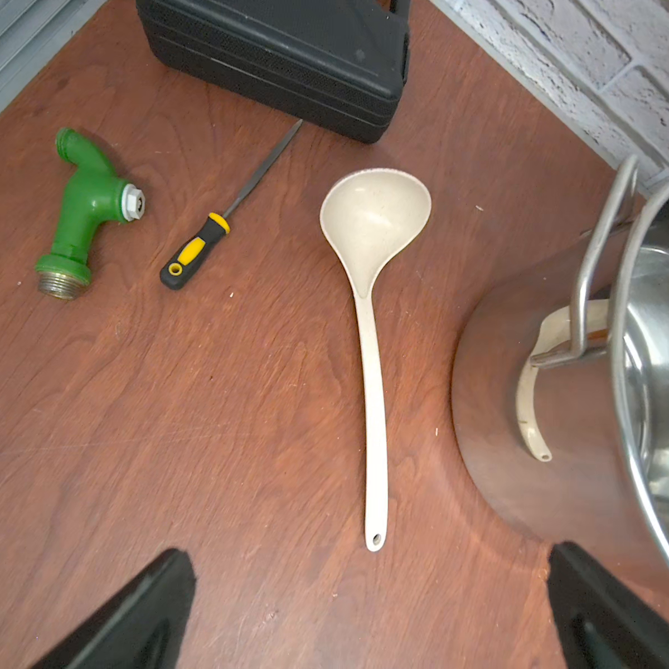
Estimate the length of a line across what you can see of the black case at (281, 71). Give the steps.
True size ≈ 17.0 cm
Edges: (184, 71), (406, 71)
Apparent size = 406 − 184 = 222 px
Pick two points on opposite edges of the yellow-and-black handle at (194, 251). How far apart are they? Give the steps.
True size ≈ 6.3 cm
Edges: (165, 285), (224, 218)
Apparent size = √((224 − 165)² + (285 − 218)²) = 89 px
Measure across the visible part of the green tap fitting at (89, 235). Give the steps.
True size ≈ 9.1 cm
Edges: (80, 294), (103, 154)
Apparent size = √((103 − 80)² + (294 − 154)²) = 142 px
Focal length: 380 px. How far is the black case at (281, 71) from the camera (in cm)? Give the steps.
Depth = focal length × true size ÷ apparent size = 380 × 17.0 ÷ 222 = 29.1 cm
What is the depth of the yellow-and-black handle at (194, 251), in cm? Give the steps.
Depth = focal length × true size ÷ apparent size = 380 × 6.3 ÷ 89 = 26.9 cm
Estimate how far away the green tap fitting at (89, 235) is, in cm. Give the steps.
Depth = focal length × true size ÷ apparent size = 380 × 9.1 ÷ 142 = 24.4 cm
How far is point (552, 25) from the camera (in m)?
0.397
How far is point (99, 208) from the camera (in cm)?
24.8
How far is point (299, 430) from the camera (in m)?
0.290
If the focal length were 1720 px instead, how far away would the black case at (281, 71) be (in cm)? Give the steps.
Depth = focal length × true size ÷ apparent size = 1720 × 17.0 ÷ 222 = 131.7 cm
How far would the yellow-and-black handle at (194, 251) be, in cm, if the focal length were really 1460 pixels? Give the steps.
Depth = focal length × true size ÷ apparent size = 1460 × 6.3 ÷ 89 = 103.3 cm
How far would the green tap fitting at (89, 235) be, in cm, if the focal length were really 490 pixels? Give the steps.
Depth = focal length × true size ÷ apparent size = 490 × 9.1 ÷ 142 = 31.4 cm
